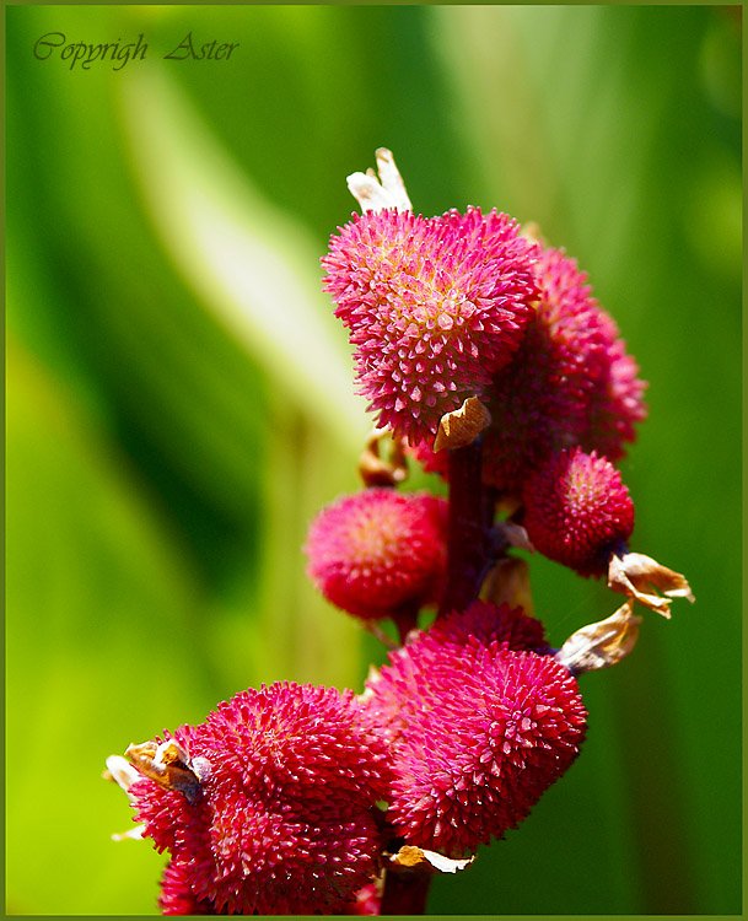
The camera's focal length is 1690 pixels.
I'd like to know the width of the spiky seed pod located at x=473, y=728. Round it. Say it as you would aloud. Two centimetres
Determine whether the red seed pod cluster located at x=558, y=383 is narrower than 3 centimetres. Yes
